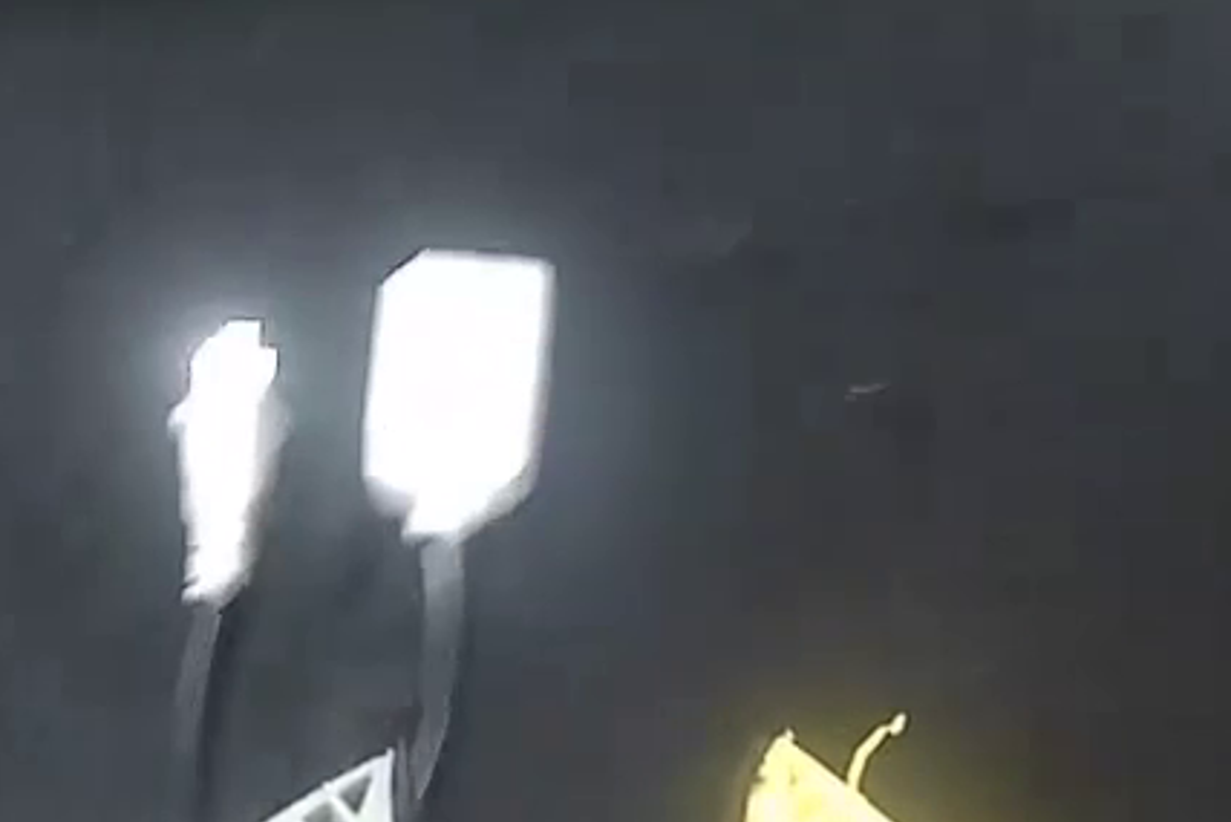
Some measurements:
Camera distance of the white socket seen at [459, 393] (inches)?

roughly 11.4 in

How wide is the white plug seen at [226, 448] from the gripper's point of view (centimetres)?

roughly 2.1 cm

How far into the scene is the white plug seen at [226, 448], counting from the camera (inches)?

roughly 11.2 in

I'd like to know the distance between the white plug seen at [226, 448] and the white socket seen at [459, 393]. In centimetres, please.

roughly 5.2 cm

